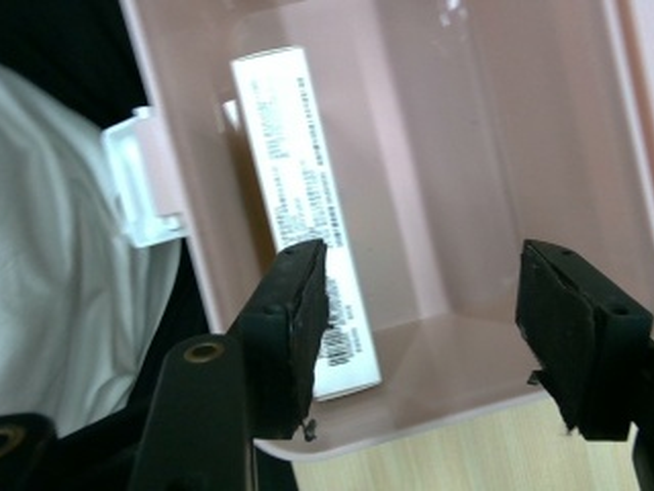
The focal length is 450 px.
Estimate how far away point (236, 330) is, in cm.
7.4
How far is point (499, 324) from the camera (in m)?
0.23
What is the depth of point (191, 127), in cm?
16.1
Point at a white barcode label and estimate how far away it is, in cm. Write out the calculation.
Location: (270, 74)
Endpoints: (272, 231), (340, 215)
Size in pixels = √((340 − 272)² + (231 − 215)²) = 70 px
Physical size ≈ 2.8 cm
Distance = focal length × physical size / size in pixels = 450 × 2.8 / 70 = 18.0 cm
